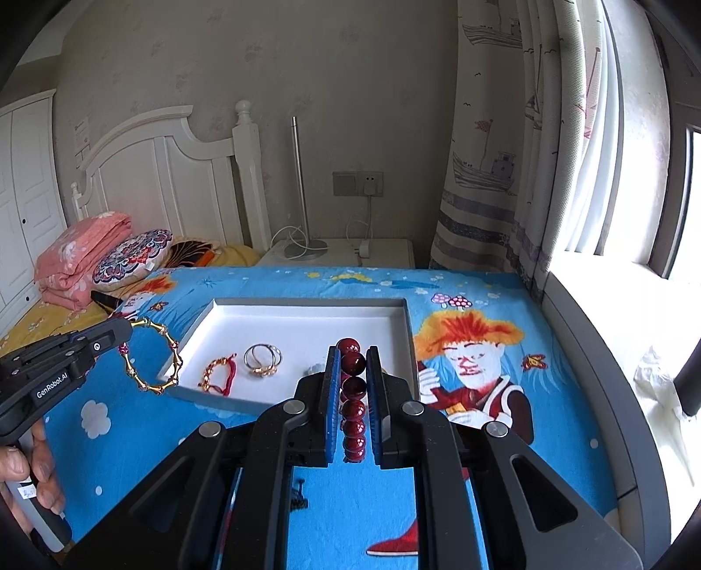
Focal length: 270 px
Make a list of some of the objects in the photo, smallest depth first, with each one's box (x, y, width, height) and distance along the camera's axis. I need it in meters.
- gold metal bangle: [244, 343, 39, 34]; 0.283 m
- white shallow box: [167, 299, 251, 115]; 0.355 m
- colorful patterned pillow: [93, 229, 80, 63]; 0.670 m
- white bedside table: [257, 239, 158, 30]; 0.862 m
- white wooden headboard: [72, 101, 199, 152]; 0.863 m
- silver metal lamp: [284, 116, 44, 144]; 0.894 m

